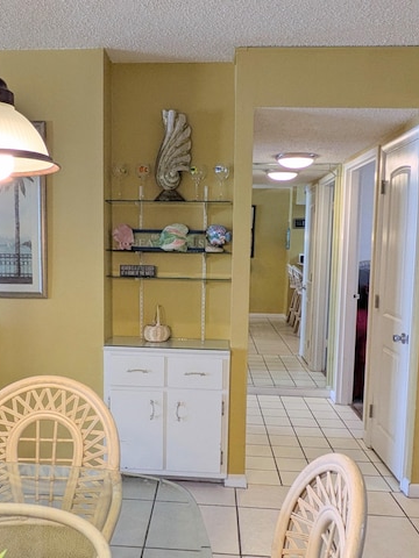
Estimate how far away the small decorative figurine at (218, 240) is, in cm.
280.1
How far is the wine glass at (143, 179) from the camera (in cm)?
289.5
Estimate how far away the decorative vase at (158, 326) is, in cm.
283.2
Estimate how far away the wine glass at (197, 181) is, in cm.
287.0
